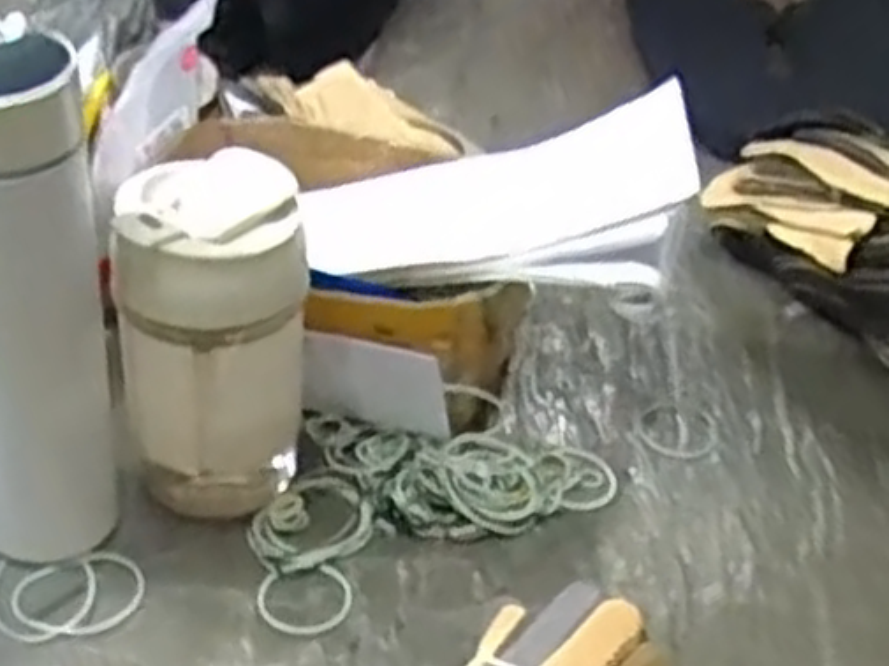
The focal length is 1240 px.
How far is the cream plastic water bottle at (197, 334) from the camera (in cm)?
55.2
